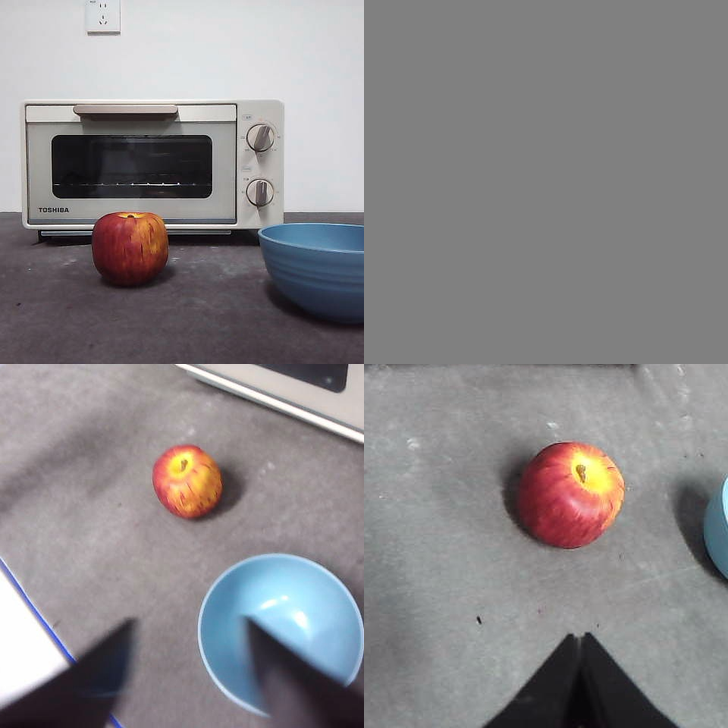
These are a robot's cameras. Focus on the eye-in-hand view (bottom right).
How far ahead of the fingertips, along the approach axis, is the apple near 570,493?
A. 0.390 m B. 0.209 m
B. 0.209 m

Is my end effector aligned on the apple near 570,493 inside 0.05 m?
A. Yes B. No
A. Yes

